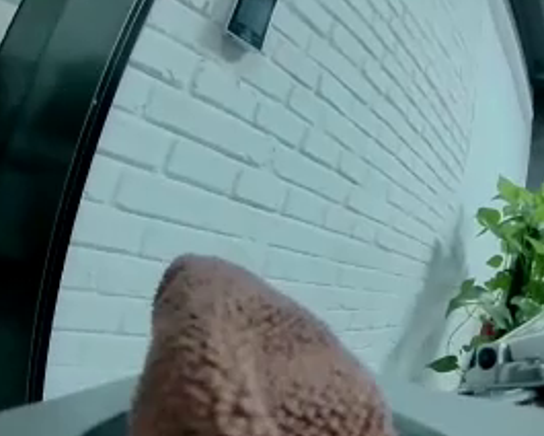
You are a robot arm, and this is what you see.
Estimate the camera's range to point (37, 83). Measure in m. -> Around 0.273 meters.
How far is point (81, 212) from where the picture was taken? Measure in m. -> Around 0.370 meters.
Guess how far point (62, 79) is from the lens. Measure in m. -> Around 0.290 meters.
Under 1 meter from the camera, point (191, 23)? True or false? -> True.
